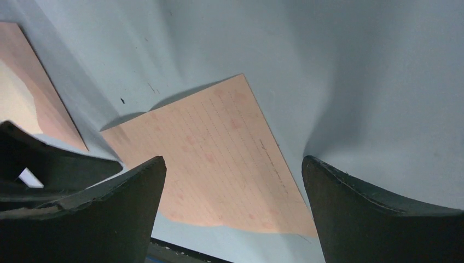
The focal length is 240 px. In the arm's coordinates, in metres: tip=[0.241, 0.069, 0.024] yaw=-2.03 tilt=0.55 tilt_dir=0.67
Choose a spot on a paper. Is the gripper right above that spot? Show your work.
Paper: pixel (231, 188)
Spot straight below the gripper: (247, 141)
Error right in the image ≈ -0.013 m
Error up in the image ≈ -0.059 m
Image right, in the arm's axes = (cos(yaw), sin(yaw)) = (cos(-2.03), sin(-2.03)) = (-0.443, -0.896)
Image up, in the arm's axes = (-sin(yaw), cos(yaw)) = (0.896, -0.443)
Move = error right × image right + error up × image up = -0.013 × (-0.443, -0.896) + (-0.059) × (0.896, -0.443) = (-0.047, 0.038) m
New position = tip + move = (0.241, 0.069) + (-0.047, 0.038) = (0.194, 0.107) m
Length of the move = √((-0.047)² + 0.038²) = 0.060 m
Lined up (within 0.02 m)? 0.060 ≥ 0.02, so no
